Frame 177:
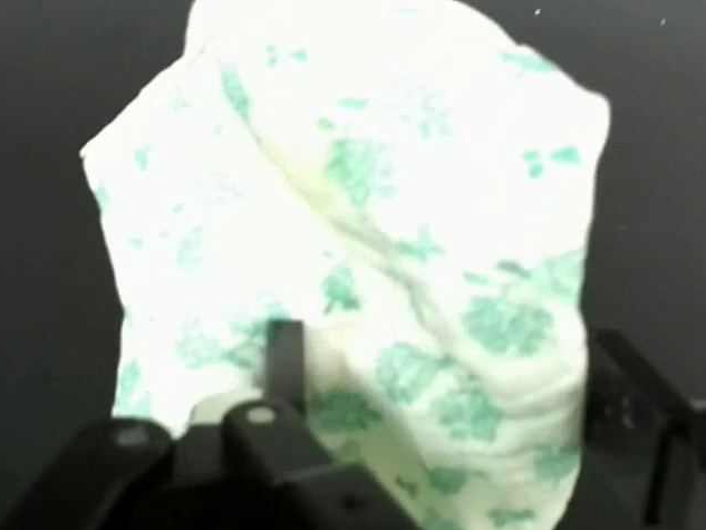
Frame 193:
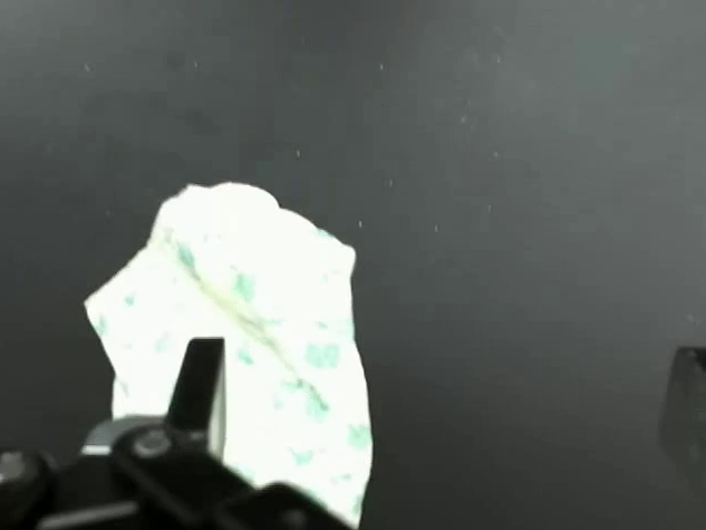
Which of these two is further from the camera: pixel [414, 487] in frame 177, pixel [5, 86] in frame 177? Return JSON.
{"answer": "pixel [5, 86] in frame 177"}
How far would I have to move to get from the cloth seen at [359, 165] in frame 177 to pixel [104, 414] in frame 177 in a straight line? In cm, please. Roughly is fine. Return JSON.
{"answer_cm": 26}
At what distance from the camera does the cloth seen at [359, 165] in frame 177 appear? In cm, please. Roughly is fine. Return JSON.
{"answer_cm": 15}
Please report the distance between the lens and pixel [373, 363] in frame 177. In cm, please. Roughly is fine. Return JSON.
{"answer_cm": 16}
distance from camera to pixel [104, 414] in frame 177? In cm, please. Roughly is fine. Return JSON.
{"answer_cm": 36}
